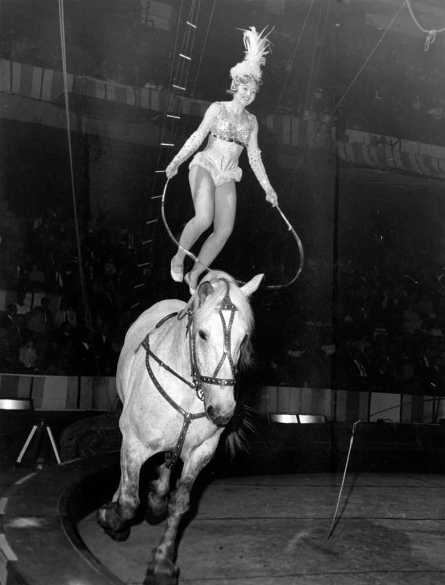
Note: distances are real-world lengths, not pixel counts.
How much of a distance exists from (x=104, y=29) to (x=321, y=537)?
13.4ft

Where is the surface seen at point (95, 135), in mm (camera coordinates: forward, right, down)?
(5406, -1080, -1338)

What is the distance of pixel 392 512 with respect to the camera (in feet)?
15.9

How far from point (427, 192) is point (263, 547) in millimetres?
5749

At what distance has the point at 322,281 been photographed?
618cm

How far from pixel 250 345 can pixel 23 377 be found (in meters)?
4.27

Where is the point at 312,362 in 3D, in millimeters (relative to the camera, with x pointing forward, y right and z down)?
(7320, 1042, 805)

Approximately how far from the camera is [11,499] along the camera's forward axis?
10.8 ft

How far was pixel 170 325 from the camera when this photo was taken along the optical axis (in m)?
3.48

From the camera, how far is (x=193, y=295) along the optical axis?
3236 millimetres

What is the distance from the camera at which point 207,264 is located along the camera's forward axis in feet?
16.0

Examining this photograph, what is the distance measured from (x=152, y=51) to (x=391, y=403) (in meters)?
5.37

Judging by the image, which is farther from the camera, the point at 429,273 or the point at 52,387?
the point at 429,273

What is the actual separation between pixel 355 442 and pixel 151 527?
3481 mm

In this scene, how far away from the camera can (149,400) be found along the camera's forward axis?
10.7 feet

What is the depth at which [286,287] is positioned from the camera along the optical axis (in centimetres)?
580

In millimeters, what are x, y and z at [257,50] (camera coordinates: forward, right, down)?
(4770, 263, -1814)

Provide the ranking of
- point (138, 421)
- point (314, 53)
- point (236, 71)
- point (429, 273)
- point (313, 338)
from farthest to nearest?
point (429, 273) > point (313, 338) > point (314, 53) > point (236, 71) > point (138, 421)

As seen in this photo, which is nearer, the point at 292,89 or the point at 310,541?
the point at 310,541

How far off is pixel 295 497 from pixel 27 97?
4117mm

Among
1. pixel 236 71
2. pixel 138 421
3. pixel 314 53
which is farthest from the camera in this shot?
pixel 314 53

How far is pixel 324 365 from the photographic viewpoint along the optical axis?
746cm
